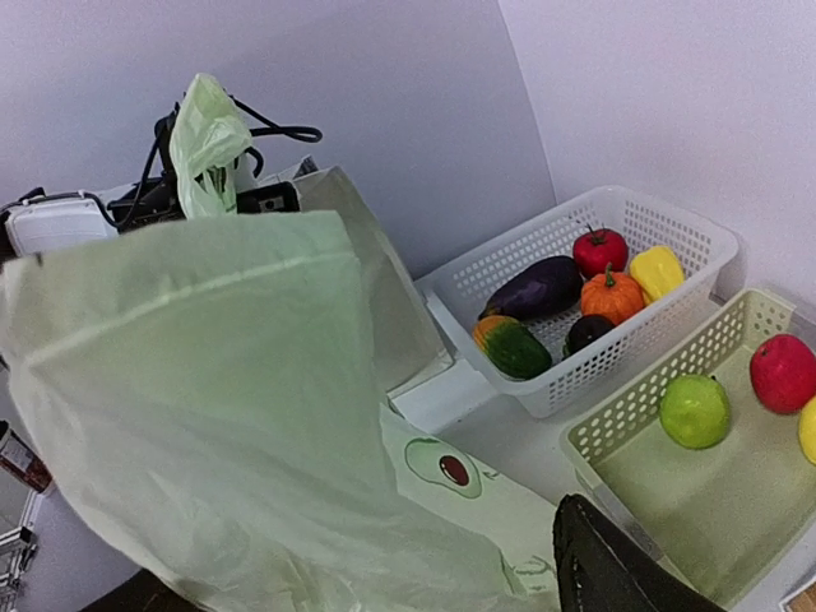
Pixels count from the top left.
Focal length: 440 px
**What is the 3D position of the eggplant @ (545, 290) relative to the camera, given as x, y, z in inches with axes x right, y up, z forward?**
(7.4, 0.9, 21.5)

